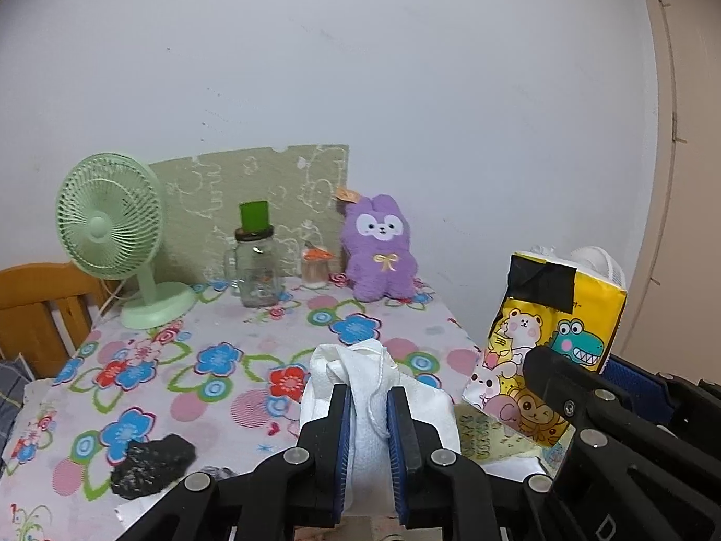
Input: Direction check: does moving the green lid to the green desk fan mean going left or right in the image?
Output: left
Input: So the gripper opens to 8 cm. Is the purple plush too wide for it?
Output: yes
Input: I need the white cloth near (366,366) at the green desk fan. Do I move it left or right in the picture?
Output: left
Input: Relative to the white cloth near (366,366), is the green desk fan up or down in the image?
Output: up
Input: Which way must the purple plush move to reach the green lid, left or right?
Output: left
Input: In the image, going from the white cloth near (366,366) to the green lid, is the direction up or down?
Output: up
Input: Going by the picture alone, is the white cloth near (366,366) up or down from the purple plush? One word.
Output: down
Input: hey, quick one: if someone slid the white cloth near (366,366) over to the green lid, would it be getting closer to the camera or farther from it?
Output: farther
